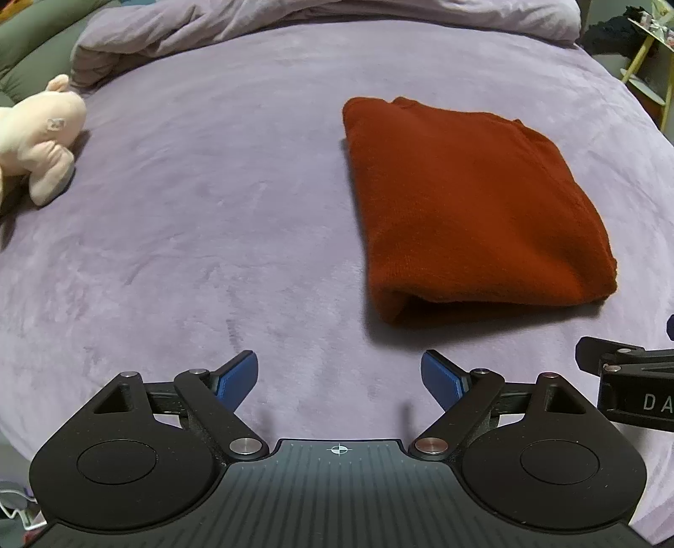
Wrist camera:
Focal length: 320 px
By what amount is the point at (298, 31) deeper than the point at (74, 254)? Measure in meters. Just the number.

0.295

Let me know the depth of the point at (354, 453). Measure in meters. Just the number.

0.060

Is the point at (338, 144) set back farther from the camera than the point at (452, 35)? True or false?

False

Give an estimate of the distance between the point at (559, 364) and the point at (452, 35). Measure in meters. Just the number.

0.720

Which of the point at (80, 357) and the point at (559, 364) is the camera farther from?

point at (80, 357)

Any idea how far the point at (80, 357) is from the point at (338, 144)? Measure in meters. Just the number.

0.365

How much is the distance from the point at (354, 453) to the point at (74, 254)? Measure in meters. Just the number.

0.423

